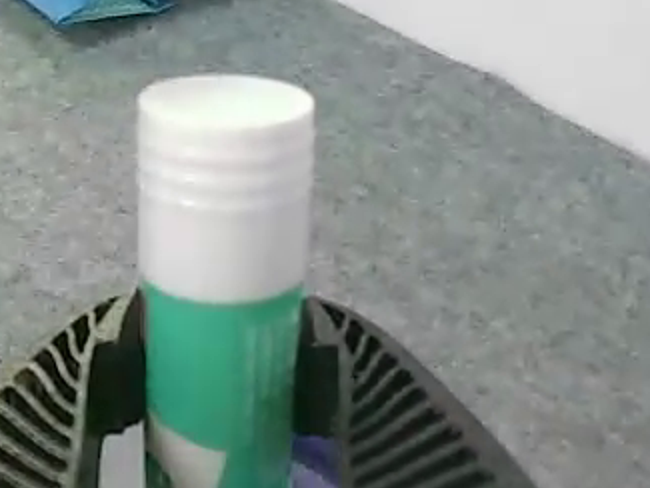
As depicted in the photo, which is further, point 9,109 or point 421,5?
point 421,5

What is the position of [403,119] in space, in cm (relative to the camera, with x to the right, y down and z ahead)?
(4.3, -6.8, 49.0)

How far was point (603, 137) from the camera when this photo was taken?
0.497 m

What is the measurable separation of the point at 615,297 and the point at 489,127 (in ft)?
0.403

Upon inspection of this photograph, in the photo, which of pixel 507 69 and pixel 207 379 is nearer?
pixel 207 379

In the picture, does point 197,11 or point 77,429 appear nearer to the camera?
point 77,429

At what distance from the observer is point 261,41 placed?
534 millimetres

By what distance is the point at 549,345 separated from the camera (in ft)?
1.286

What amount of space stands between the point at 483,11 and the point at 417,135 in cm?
9.2

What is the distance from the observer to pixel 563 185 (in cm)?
46.3

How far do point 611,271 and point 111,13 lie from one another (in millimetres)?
315

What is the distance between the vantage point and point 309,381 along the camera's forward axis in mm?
119

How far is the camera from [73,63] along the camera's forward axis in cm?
50.1

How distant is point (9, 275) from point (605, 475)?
254 millimetres

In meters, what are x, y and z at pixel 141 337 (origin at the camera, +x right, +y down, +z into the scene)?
(-0.024, 0.012, 0.119)

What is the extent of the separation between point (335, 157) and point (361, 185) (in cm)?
2.4

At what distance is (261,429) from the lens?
0.388 ft

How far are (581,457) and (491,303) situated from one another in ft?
0.249

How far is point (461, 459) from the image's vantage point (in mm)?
95

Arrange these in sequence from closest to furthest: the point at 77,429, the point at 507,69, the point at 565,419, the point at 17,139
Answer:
the point at 77,429
the point at 565,419
the point at 17,139
the point at 507,69

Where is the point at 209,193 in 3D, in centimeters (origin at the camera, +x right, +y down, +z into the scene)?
(-1.4, -0.6, 10.5)

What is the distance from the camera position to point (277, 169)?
104mm

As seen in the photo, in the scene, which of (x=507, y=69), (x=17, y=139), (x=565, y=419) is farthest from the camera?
(x=507, y=69)
